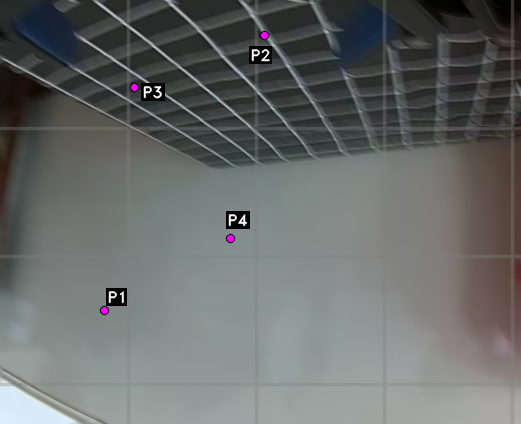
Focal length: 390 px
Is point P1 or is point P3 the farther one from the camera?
point P1
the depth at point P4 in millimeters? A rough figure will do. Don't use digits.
six hundred forty-four millimetres
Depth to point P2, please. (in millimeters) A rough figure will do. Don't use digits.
two hundred eighty-seven millimetres
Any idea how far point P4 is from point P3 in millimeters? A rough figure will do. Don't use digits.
three hundred twenty-seven millimetres
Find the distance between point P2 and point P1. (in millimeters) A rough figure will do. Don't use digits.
six hundred thirty-nine millimetres
